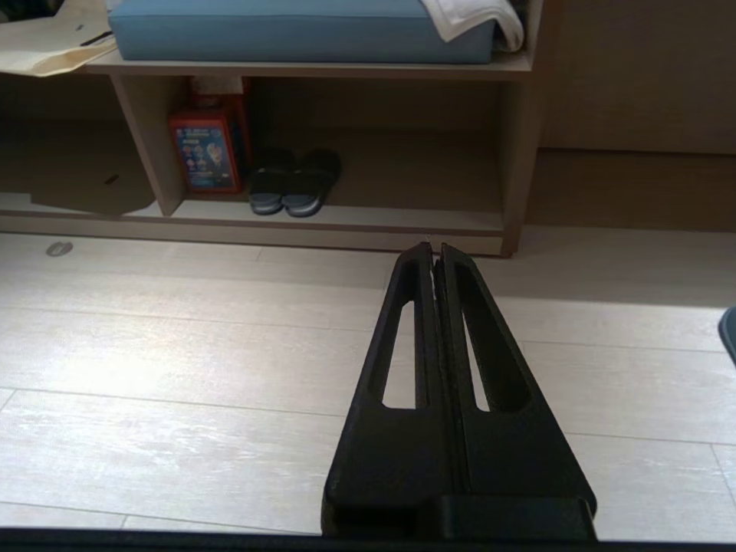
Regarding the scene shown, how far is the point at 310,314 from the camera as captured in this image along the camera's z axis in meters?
1.043

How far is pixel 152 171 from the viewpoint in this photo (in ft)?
3.693

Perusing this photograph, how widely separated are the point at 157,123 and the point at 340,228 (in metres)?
0.463

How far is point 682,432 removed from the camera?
801mm

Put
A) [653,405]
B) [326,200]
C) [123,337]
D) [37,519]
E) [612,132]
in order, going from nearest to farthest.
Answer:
[37,519], [653,405], [123,337], [326,200], [612,132]

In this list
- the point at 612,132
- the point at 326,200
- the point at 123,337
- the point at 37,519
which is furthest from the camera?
the point at 612,132

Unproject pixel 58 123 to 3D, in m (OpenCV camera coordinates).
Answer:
(-0.968, -0.480, 1.602)

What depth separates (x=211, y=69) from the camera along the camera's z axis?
3.163 feet

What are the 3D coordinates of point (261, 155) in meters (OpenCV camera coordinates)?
(-0.280, -0.318, 1.330)

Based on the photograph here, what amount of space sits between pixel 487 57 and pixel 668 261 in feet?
2.071

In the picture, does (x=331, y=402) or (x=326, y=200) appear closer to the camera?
(x=331, y=402)

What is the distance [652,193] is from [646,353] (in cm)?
57.4

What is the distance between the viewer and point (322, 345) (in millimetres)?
982

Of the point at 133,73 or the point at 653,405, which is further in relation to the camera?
the point at 133,73

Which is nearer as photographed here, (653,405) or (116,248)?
(653,405)

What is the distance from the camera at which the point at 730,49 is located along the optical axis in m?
1.245

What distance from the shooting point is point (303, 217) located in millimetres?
1179

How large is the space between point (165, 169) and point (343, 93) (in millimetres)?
558

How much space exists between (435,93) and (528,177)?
521 mm

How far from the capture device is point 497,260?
1139mm

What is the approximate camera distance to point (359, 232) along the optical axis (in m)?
1.153

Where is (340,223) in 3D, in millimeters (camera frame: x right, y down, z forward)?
(-63, -122, 1159)

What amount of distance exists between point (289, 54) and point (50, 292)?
29.25 inches
